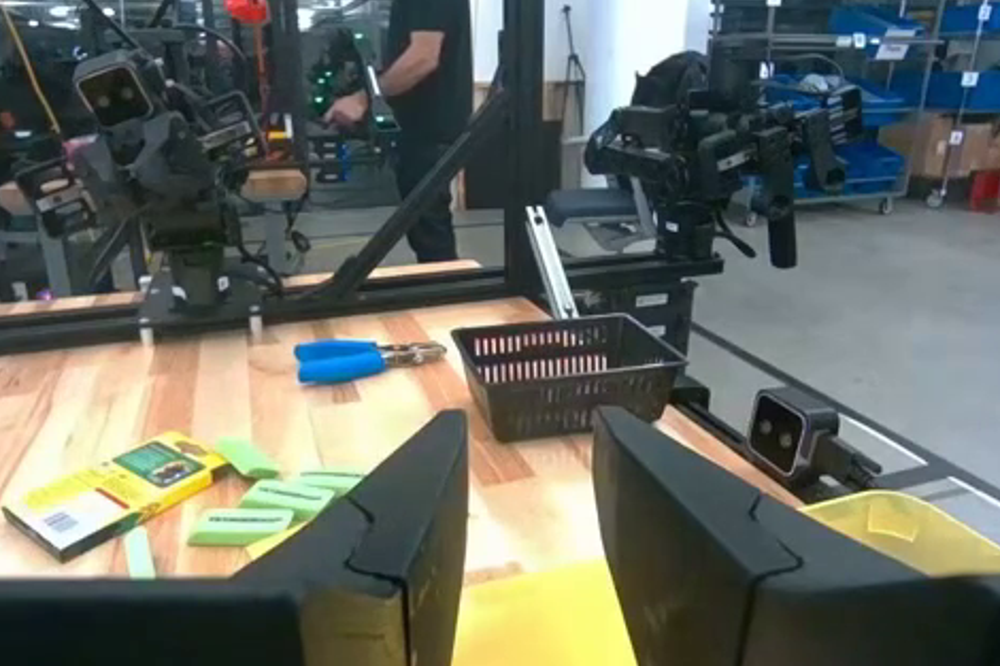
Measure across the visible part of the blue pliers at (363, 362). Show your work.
True span ~ 11.3 cm
Edge pixels: (301, 362), (426, 362)
Span in the image = 426 - 301 = 125 px
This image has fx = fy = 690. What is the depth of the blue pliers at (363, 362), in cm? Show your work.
Depth = focal length * true span / span in the image = 690 * 11.3 / 125 = 62.4 cm
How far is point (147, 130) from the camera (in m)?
0.525
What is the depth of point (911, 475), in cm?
196.8
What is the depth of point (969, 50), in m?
4.634
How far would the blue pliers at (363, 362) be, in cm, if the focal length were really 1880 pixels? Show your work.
Depth = focal length * true span / span in the image = 1880 * 11.3 / 125 = 170.0 cm
